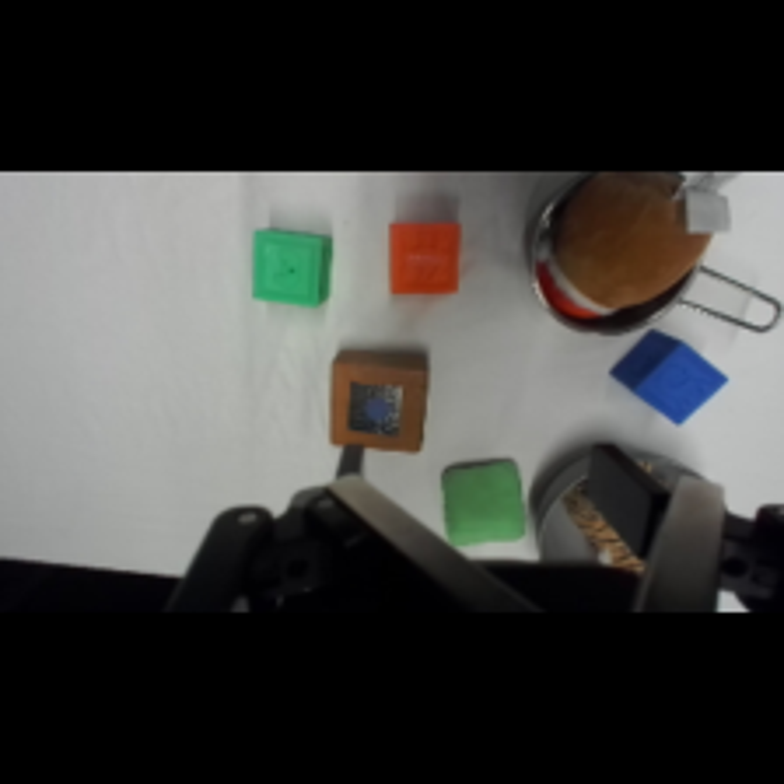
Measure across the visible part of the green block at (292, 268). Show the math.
Real size ≈ 5.6 cm
Endpoints: (292, 232), (292, 302)
Size in the image = 302 − 232 = 70 px
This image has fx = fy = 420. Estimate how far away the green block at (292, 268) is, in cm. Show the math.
Depth = focal length × real size / size in the image = 420 × 5.6 / 70 = 33.6 cm
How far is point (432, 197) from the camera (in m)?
0.370
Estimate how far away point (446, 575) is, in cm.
7.7
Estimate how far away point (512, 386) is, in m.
0.423
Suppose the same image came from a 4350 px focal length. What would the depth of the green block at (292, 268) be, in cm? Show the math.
Depth = focal length × real size / size in the image = 4350 × 5.6 / 70 = 348.0 cm
